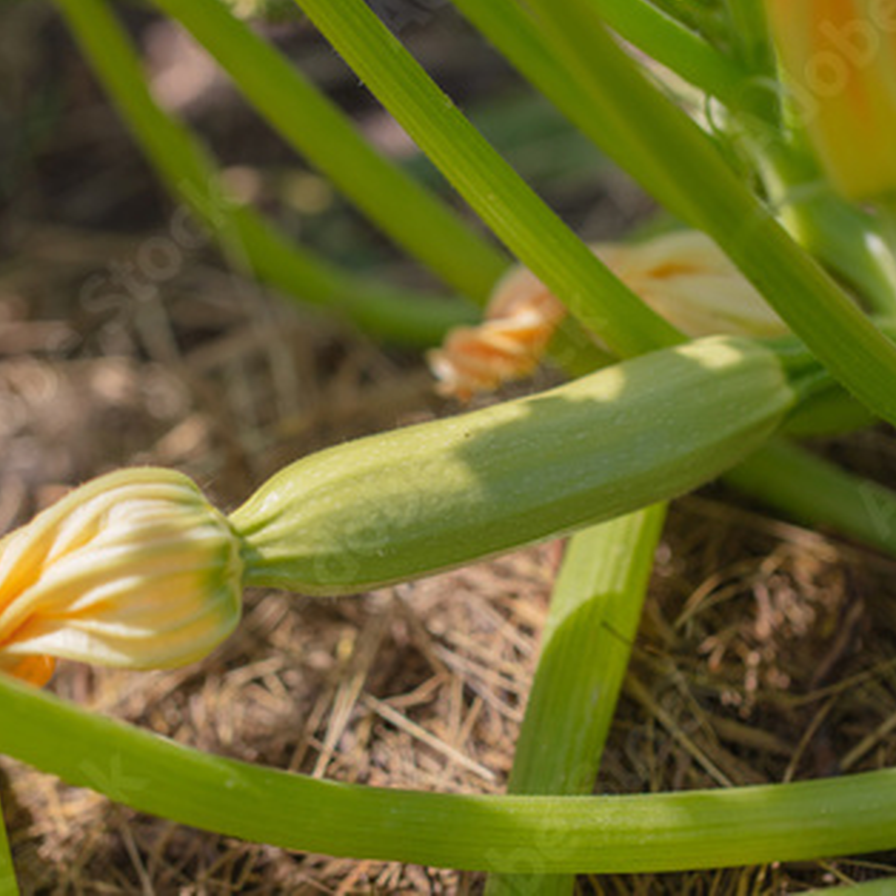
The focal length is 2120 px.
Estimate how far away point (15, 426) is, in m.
0.69
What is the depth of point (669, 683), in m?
0.55
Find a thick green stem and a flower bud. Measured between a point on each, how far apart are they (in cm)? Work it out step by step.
Thick green stem: at (580, 669), depth ≈ 52.0 cm
Flower bud: at (643, 269), depth ≈ 55.2 cm
Gap across the image ≈ 10.2 cm
Depth gap = 55.2 − 52.0 = 3.2 cm
Straight-line distance = √(gap across the image² + depth gap²) = √(10.2² + 3.2²) = 10.7 cm
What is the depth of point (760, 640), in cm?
56.1
